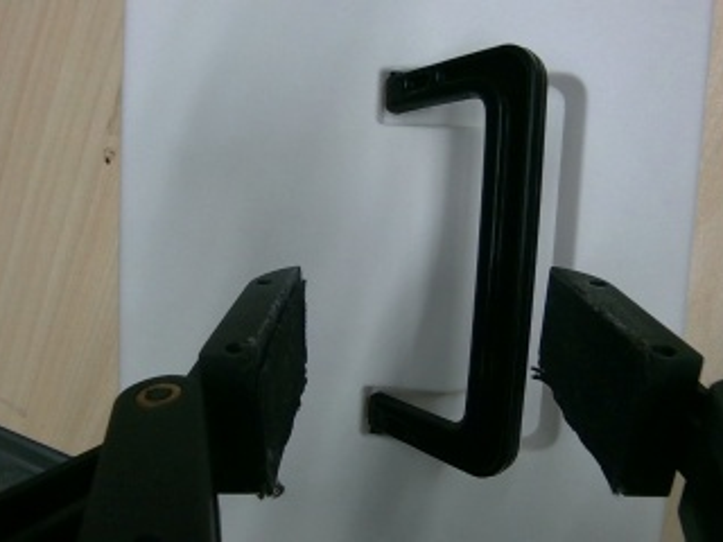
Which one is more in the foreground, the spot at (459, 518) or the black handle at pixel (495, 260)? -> the black handle at pixel (495, 260)
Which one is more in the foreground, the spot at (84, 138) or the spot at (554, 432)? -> the spot at (554, 432)
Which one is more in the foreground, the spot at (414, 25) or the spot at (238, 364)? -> the spot at (238, 364)
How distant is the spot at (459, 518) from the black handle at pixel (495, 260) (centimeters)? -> 8.7 cm
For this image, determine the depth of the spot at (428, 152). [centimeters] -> 14.4 cm
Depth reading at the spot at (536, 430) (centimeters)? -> 14.7 cm
